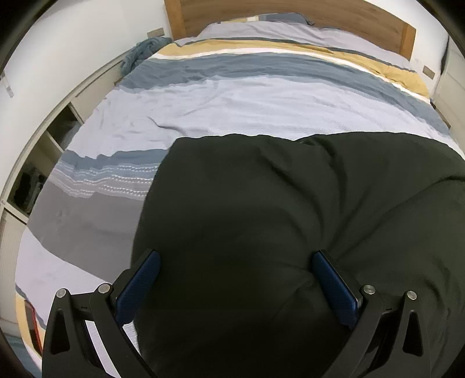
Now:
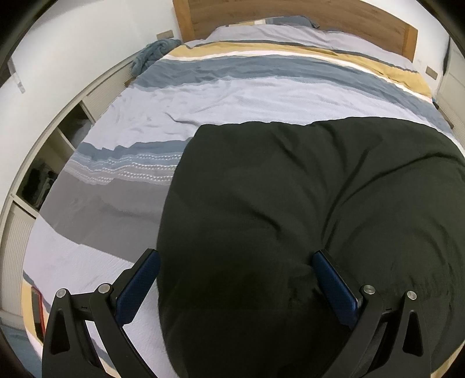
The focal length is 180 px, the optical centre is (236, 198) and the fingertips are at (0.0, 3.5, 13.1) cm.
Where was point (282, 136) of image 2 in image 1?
[272, 152]
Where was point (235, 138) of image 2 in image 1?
[216, 152]
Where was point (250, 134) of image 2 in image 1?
[233, 149]
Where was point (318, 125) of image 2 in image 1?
[314, 141]
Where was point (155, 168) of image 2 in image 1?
[135, 181]
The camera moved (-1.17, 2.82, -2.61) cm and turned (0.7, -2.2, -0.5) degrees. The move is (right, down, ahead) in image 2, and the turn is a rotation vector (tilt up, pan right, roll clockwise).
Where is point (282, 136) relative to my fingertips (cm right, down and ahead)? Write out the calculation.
Same point in image 1: (272, 152)
Lens distortion: too large to triangulate
Depth ≈ 15.1 cm
Right of the camera ≈ 4.2 cm
Down from the camera ≈ -5.5 cm
From the fingertips = (right, down, depth) - fingertips = (4.2, -5.5, 15.1) - (0.0, 3.5, 13.1) = (4.2, -9.0, 2.0) cm
Between the fingers? no
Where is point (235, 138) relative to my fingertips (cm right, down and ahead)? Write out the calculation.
Same point in image 1: (216, 152)
Lens distortion: too large to triangulate
Depth ≈ 16.3 cm
Right of the camera ≈ 0.0 cm
Down from the camera ≈ -5.7 cm
From the fingertips = (right, down, depth) - fingertips = (0.0, -5.7, 16.3) - (0.0, 3.5, 13.1) = (0.0, -9.2, 3.2) cm
Between the fingers? no
